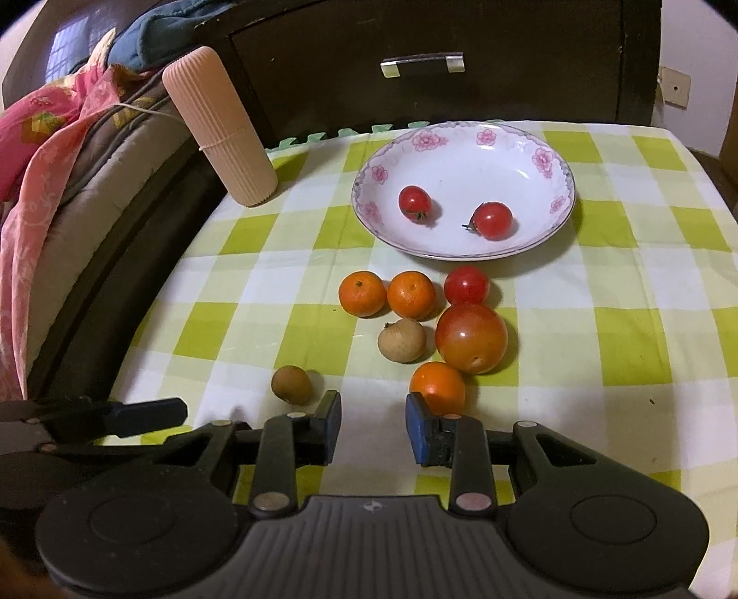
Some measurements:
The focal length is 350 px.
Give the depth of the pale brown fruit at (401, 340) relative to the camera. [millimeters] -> 201
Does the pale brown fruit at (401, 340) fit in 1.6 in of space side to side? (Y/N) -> Y
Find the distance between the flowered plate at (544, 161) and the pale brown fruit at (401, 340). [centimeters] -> 20.3
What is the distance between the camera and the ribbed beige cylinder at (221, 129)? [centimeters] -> 26.5
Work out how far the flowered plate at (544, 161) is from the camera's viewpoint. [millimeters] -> 245
